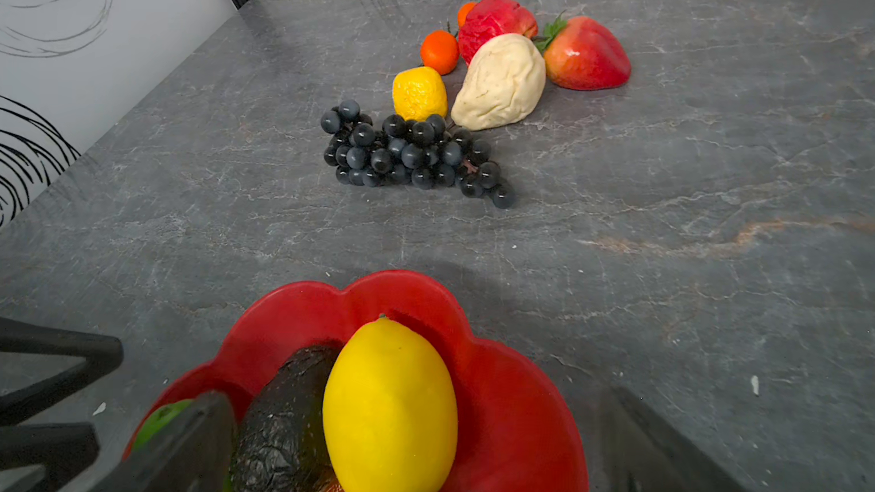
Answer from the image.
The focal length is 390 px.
(1) One statement says the avocado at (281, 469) is right of the image centre; another says it is left. Which should be rejected, the first or the second?
A) the first
B) the second
Solution: A)
(2) If this photo were printed mirror-reversed across a two-page spread, which page would the avocado be on, right or left?
A) left
B) right
Solution: B)
